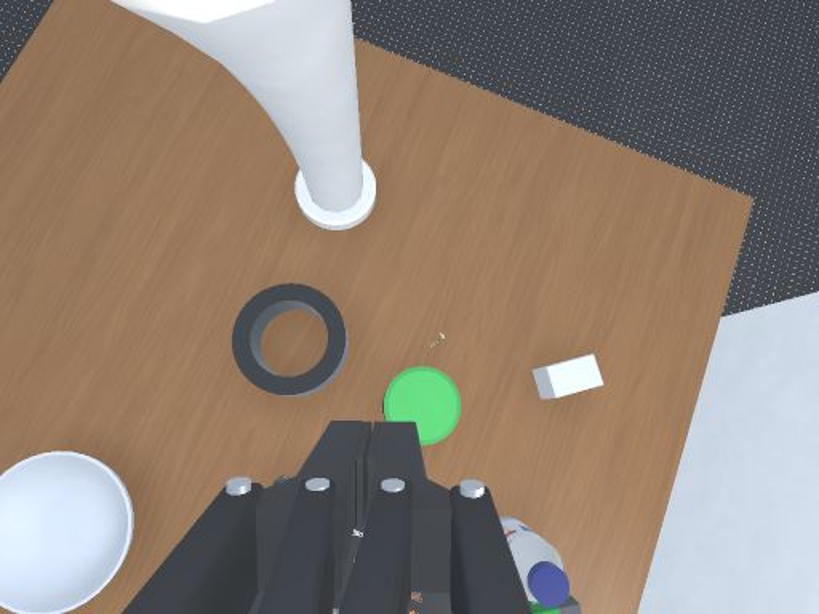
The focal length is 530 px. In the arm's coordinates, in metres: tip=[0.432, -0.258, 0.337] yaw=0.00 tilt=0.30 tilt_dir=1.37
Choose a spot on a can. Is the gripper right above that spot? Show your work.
Can: pixel (423, 402)
Going straight down, the gripper lands at: (375, 419)
Offset right in the image ≈ 0.040 m
Offset up in the image ≈ 0.017 m
Image right, in the arm's axes = (cos(yaw), sin(yaw)) = (cos(0.00), sin(0.00)) = (1.000, 0.000)
Image up, in the arm's axes = (-sin(yaw), cos(yaw)) = (0.000, 1.000)
Move = offset right × image right + offset up × image up = 0.040 × (1.000, 0.000) + 0.017 × (0.000, 1.000) = (0.040, 0.017) m
Target = tip + move = (0.432, -0.258) + (0.040, 0.017) = (0.472, -0.241) m
Length of the move = √(0.040² + 0.017²) = 0.043 m
Lined up (within 0.02 m)? 0.043 ≥ 0.02, so no
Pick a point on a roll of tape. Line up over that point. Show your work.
Roll of tape: pixel (263, 315)
Going straight down, the gripper lands at: (375, 419)
Offset right in the image ≈ -0.116 m
Offset up in the image ≈ 0.103 m
Image right, in the arm's axes = (cos(yaw), sin(yaw)) = (cos(0.00), sin(0.00)) = (1.000, 0.000)
Image up, in the arm's axes = (-sin(yaw), cos(yaw)) = (0.000, 1.000)
Move = offset right × image right + offset up × image up = -0.116 × (1.000, 0.000) + 0.103 × (0.000, 1.000) = (-0.116, 0.103) m
Target = tip + move = (0.432, -0.258) + (-0.116, 0.103) = (0.316, -0.155) m
Length of the move = √((-0.116)² + 0.103²) = 0.155 m
Lined up already (within 0.02 m)? 0.155 ≥ 0.02, so no
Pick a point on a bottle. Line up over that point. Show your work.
Bottle: pixel (536, 565)
Going straight down, the gripper lands at: (375, 419)
Offset right in the image ≈ 0.131 m
Offset up in the image ≈ -0.110 m
Image right, in the arm's axes = (cos(yaw), sin(yaw)) = (cos(0.00), sin(0.00)) = (1.000, 0.000)
Image up, in the arm's axes = (-sin(yaw), cos(yaw)) = (0.000, 1.000)
Move = offset right × image right + offset up × image up = 0.131 × (1.000, 0.000) + (-0.110) × (0.000, 1.000) = (0.131, -0.110) m
Target = tip + move = (0.432, -0.258) + (0.131, -0.110) = (0.563, -0.368) m
Length of the move = √(0.131² + (-0.110)²) = 0.171 m
Lined up already (within 0.02 m)? 0.171 ≥ 0.02, so no
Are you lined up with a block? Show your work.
Block: pixel (568, 378)
Going straight down, the gripper lands at: (375, 419)
Offset right in the image ≈ 0.193 m
Offset up in the image ≈ 0.043 m
Image right, in the arm's axes = (cos(yaw), sin(yaw)) = (cos(0.00), sin(0.00)) = (1.000, 0.000)
Image up, in the arm's axes = (-sin(yaw), cos(yaw)) = (0.000, 1.000)
Move = offset right × image right + offset up × image up = 0.193 × (1.000, 0.000) + 0.043 × (0.000, 1.000) = (0.193, 0.043) m
Target = tip + move = (0.432, -0.258) + (0.193, 0.043) = (0.625, -0.215) m
Length of the move = √(0.193² + 0.043²) = 0.198 m
Lined up (within 0.02 m)? 0.198 ≥ 0.02, so no
